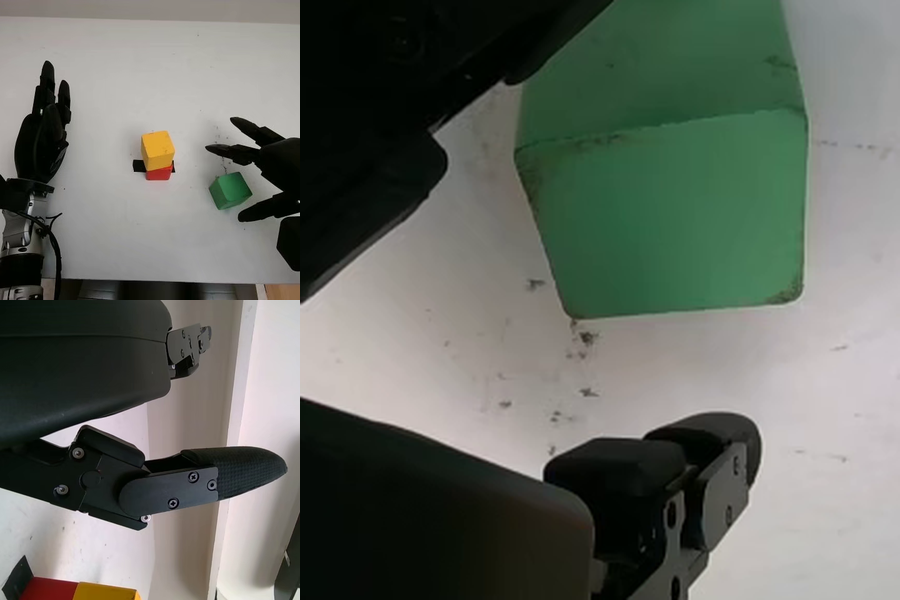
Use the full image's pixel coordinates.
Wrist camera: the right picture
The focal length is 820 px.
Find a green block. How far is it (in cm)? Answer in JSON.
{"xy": [672, 141], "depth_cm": 12.8}
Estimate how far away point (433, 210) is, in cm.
21.7
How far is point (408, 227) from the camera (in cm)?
22.3
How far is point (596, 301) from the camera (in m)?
0.16
